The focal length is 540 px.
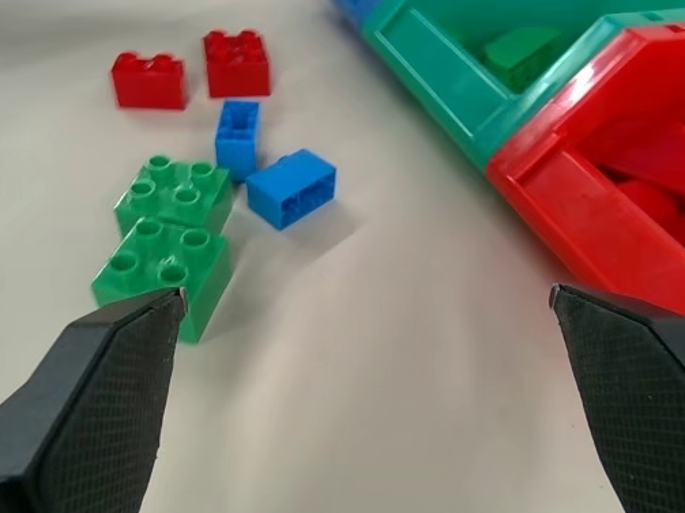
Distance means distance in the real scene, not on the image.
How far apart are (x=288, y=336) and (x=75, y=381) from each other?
0.407 ft

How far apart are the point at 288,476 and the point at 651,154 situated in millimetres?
158

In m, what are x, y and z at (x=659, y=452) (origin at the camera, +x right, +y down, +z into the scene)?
(0.042, 0.026, 0.069)

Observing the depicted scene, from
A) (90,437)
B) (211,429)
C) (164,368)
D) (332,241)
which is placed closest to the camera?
(90,437)

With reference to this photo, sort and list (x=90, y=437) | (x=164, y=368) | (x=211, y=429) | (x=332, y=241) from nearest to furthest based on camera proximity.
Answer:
(x=90, y=437)
(x=164, y=368)
(x=211, y=429)
(x=332, y=241)

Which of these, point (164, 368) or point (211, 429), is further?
point (211, 429)

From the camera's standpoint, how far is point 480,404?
6.64 inches

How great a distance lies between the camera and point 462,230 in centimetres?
22.8

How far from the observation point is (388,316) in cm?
19.4

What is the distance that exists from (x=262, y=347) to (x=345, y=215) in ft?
0.24

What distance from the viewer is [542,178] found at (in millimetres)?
189

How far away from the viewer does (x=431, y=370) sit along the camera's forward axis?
0.18m

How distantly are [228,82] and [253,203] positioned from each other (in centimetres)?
8.6

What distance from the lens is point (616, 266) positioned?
166 millimetres

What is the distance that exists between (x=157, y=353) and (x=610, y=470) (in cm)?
7.4

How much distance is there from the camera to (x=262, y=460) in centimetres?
15.3

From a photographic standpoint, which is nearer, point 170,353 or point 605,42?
point 170,353

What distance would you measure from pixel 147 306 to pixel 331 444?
9.0cm

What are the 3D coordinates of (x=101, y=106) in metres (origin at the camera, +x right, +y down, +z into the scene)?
(-0.118, -0.073, 0.264)

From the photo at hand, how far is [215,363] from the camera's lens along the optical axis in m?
0.18

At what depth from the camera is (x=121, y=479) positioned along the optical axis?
7.1 cm

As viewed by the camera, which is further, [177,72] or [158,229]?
[177,72]

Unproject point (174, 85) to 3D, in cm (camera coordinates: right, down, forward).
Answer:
(-7.9, -8.1, 25.7)
